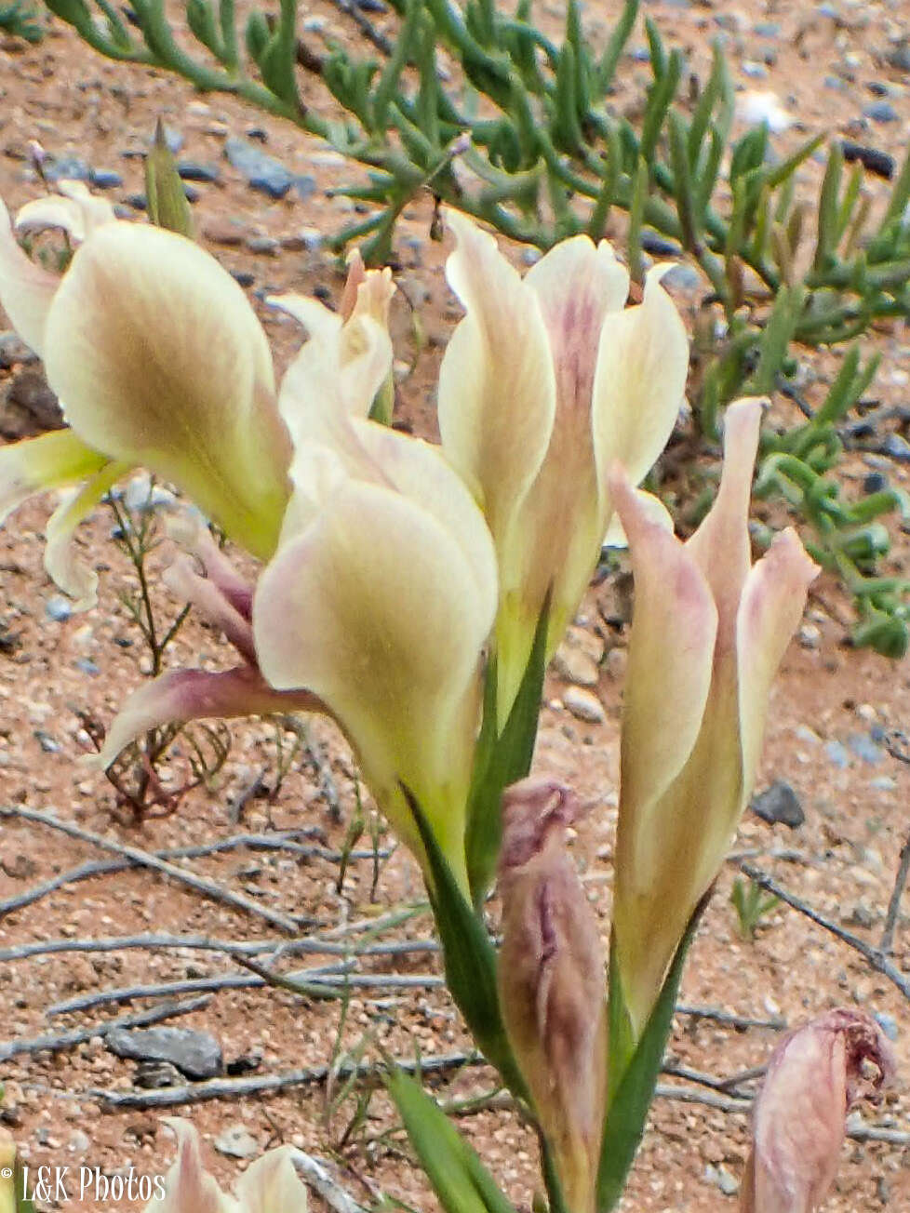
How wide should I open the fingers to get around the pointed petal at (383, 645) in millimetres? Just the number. 19
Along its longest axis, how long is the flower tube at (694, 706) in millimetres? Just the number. 57
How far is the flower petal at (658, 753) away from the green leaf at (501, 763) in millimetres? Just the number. 17
